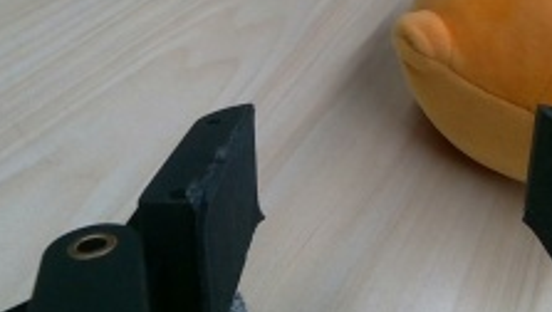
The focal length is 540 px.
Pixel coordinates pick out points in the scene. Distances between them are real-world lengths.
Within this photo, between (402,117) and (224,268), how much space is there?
0.17 meters

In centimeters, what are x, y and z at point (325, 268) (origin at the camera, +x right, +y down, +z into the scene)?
(1.8, 4.0, 19.4)

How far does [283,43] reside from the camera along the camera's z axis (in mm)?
260

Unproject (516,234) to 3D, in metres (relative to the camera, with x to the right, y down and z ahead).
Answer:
(0.099, 0.033, 0.215)

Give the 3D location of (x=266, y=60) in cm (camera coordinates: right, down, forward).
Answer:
(-0.4, -4.5, 25.0)

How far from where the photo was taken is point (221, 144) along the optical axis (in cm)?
9.0

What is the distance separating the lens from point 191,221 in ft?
0.24

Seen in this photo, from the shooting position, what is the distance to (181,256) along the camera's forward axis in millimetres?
76

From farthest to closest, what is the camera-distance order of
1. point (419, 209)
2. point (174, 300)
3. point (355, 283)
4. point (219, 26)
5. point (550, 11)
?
1. point (219, 26)
2. point (419, 209)
3. point (355, 283)
4. point (550, 11)
5. point (174, 300)

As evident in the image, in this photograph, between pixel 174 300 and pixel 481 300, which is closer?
pixel 174 300

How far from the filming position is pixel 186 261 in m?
0.08

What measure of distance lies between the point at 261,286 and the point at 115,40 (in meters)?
0.13

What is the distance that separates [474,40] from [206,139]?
129mm

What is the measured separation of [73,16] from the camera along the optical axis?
0.25 meters

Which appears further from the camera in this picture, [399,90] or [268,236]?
[399,90]

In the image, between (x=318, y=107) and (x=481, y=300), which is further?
(x=318, y=107)

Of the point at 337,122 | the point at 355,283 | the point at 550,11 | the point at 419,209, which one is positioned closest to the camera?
the point at 550,11

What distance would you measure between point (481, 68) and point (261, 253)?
10.2cm

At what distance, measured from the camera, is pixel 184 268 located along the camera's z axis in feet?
0.25

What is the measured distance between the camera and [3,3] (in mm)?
245

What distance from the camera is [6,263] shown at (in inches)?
7.09

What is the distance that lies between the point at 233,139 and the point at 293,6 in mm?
200

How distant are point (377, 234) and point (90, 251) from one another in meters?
0.15
